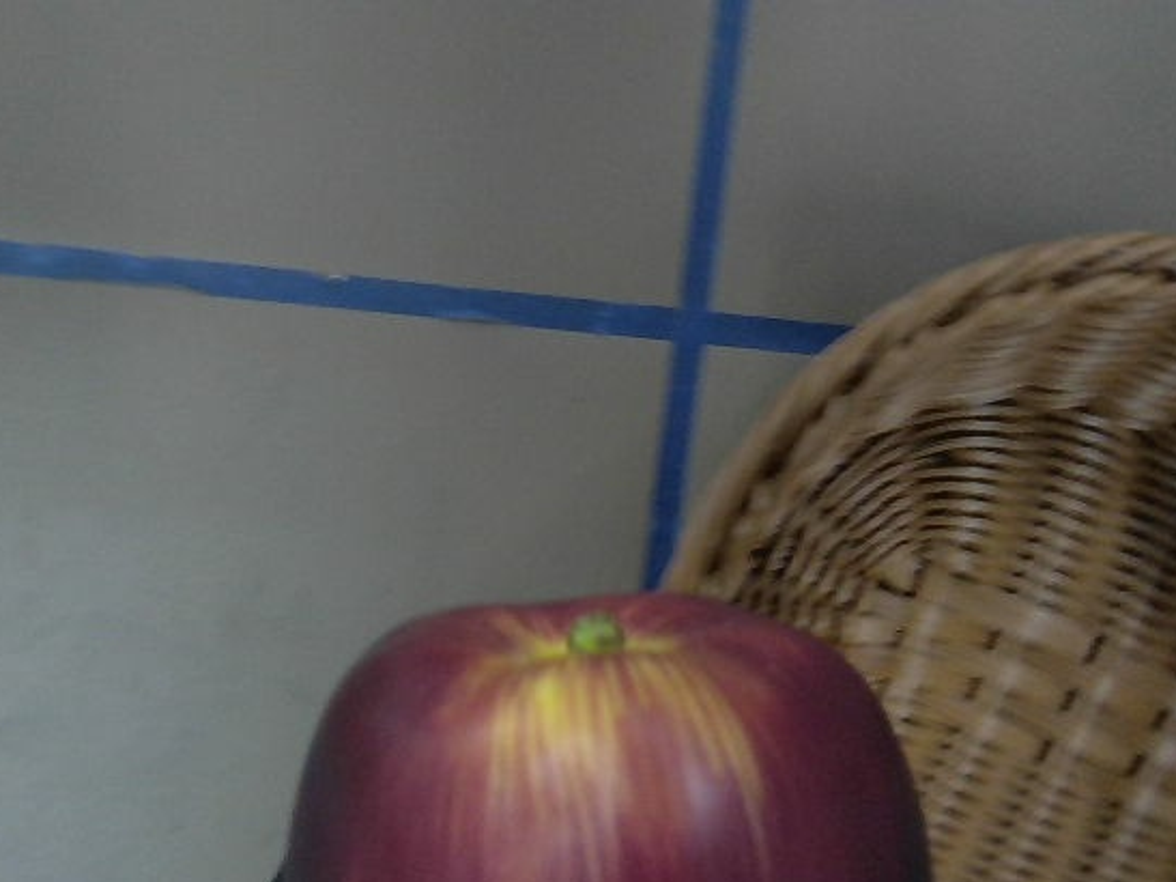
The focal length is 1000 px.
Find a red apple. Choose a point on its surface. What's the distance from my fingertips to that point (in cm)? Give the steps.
Where the fingertips would meet: at (578, 876), depth ≈ 16.0 cm
Red apple: at (622, 812), depth ≈ 12.1 cm
Forward = object depth - fingertip depth = 12.1 - 16.0 = -3.9 cm
Right of the fingertips ≈ 0.2 cm
Down from the fingertips ≈ -2.2 cm
Distance = sqrt(forward^2 + right^2 + down^2) = sqrt((-3.9)^2 + 0.2^2 + (-2.2)^2) = 4.5 cm
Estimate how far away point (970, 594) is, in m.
0.29
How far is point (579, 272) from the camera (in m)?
0.28
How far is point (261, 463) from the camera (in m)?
0.28
